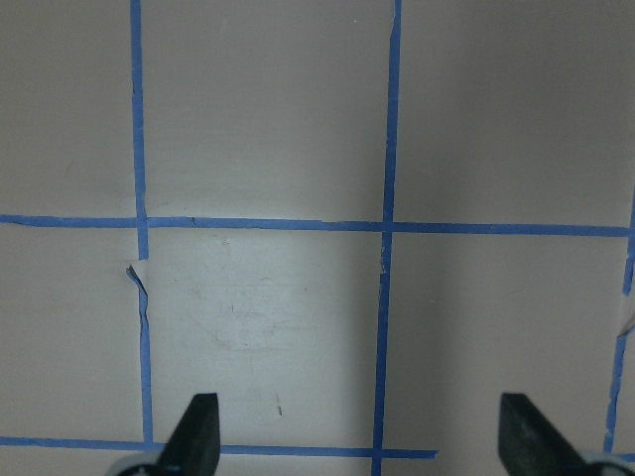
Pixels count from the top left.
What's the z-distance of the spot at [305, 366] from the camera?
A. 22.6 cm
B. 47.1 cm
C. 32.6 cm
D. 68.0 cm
B. 47.1 cm
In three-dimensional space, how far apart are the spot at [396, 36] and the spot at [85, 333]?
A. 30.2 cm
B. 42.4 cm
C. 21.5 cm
B. 42.4 cm
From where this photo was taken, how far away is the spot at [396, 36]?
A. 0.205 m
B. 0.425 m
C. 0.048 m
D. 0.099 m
B. 0.425 m
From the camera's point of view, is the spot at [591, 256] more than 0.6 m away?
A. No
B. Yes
A. No
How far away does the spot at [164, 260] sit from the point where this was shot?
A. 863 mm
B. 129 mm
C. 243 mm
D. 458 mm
D. 458 mm
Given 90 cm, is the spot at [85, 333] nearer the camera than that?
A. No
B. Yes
B. Yes
